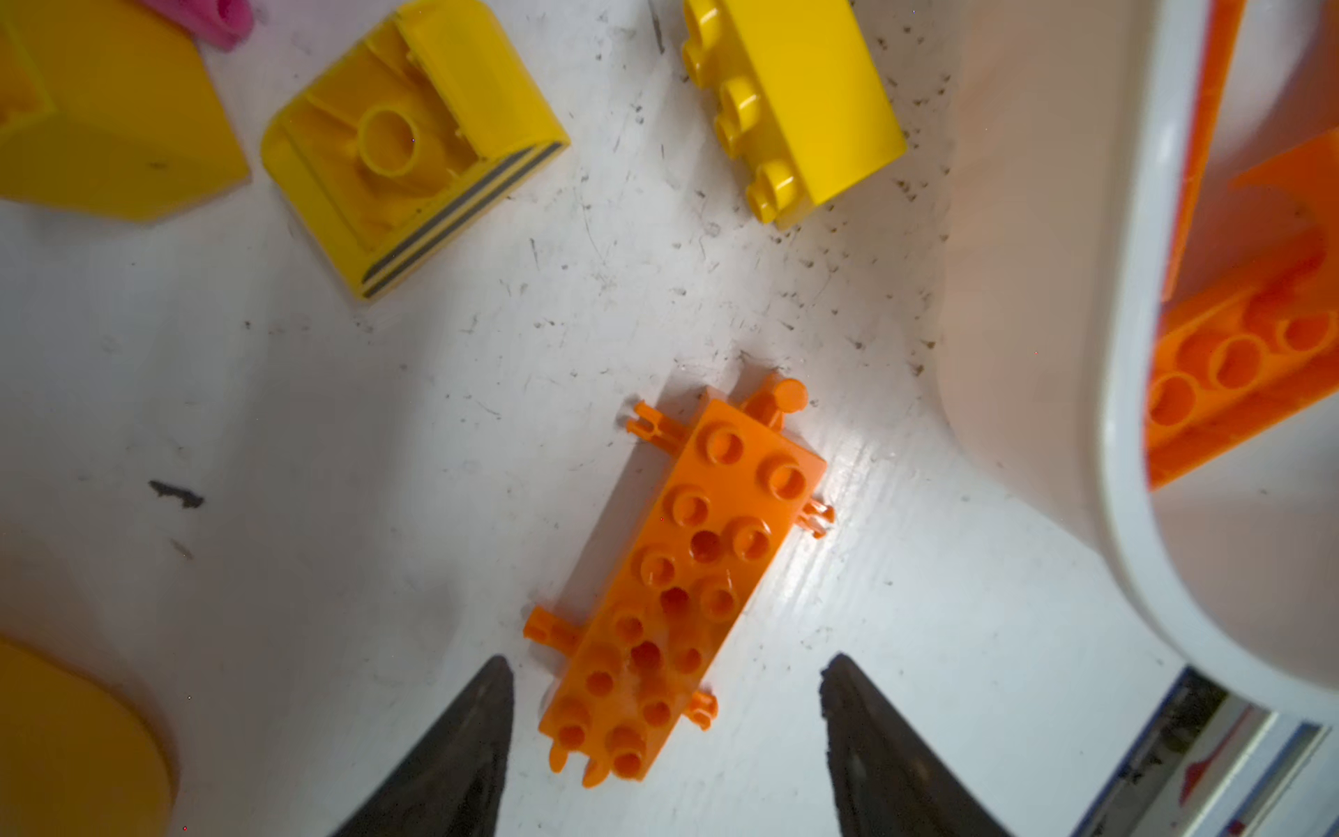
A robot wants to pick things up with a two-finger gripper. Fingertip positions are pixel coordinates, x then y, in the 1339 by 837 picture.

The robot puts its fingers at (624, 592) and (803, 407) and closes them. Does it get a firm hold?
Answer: No

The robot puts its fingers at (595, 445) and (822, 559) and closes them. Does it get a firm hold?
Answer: Yes

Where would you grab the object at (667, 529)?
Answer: [[570, 551], [746, 643]]

